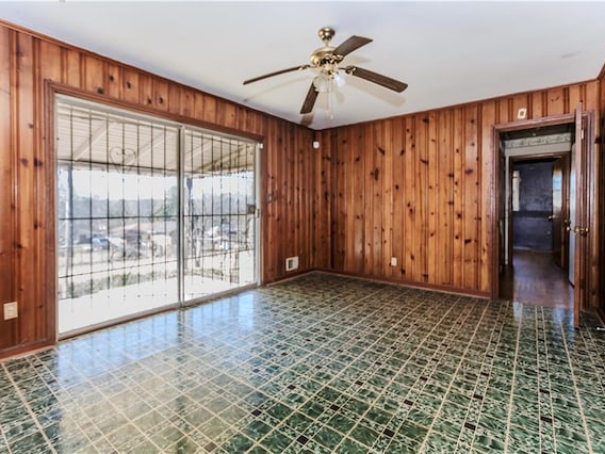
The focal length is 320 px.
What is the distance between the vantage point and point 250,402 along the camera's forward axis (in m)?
1.96

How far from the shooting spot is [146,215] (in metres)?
3.54

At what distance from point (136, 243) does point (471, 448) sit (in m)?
3.42

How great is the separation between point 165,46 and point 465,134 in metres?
3.90

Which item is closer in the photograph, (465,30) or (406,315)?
(465,30)

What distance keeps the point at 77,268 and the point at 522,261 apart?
8.54 meters

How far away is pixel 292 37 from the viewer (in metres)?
2.71

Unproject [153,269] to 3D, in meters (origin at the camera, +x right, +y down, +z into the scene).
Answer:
(-1.75, 0.49, 3.66)

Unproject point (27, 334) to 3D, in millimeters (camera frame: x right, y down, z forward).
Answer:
(-2309, 896, 2570)

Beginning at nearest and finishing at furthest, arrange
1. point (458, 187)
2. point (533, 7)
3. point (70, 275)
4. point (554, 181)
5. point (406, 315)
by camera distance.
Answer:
point (533, 7), point (70, 275), point (406, 315), point (458, 187), point (554, 181)

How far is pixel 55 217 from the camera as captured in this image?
2.76 metres

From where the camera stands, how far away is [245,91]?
391 cm

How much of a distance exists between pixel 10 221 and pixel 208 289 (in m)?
2.25

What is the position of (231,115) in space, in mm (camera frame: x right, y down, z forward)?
(-976, -1523, 4323)

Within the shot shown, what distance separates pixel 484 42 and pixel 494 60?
1.50 ft

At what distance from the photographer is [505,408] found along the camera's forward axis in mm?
1953

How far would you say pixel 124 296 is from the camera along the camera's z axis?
3.50 metres

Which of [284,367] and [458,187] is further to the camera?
[458,187]

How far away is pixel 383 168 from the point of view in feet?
17.2

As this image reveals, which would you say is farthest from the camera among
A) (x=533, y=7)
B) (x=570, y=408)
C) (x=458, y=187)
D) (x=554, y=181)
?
(x=554, y=181)

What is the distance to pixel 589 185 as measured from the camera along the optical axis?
3.73m

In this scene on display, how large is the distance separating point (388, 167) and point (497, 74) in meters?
1.95

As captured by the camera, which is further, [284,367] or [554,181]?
[554,181]
